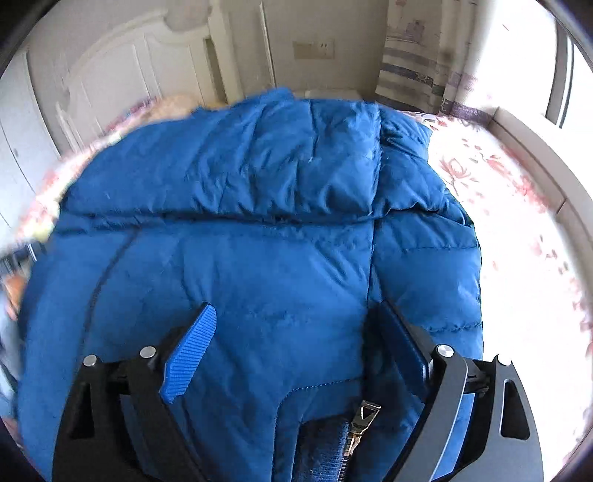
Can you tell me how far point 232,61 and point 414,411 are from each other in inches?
45.60

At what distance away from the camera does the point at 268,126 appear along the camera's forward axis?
6.24 inches

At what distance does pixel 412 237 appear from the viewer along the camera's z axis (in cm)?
12.2

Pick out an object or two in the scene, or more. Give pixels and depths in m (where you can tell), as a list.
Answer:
- nightstand (330, 93): 0.797 m
- large blue quilted jacket (259, 230): 0.140 m
- bright window (571, 67)
- striped curtain (419, 56)

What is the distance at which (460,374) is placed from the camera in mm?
53

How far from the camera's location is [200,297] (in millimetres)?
116

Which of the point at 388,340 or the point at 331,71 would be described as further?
the point at 331,71

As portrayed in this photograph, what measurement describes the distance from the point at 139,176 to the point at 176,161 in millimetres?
46

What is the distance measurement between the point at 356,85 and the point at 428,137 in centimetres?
84.8

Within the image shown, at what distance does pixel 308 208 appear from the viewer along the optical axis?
0.127 meters

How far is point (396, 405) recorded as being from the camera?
0.249 ft

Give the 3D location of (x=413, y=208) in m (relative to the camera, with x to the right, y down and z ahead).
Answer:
(0.075, -0.024, 0.134)

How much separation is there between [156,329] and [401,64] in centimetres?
83.4

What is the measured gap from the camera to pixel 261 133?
6.14 inches

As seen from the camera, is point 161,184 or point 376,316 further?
point 161,184

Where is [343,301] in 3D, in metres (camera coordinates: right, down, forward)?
(0.022, 0.028, 0.109)

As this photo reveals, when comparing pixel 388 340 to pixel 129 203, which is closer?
pixel 388 340

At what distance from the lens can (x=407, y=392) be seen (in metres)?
0.078
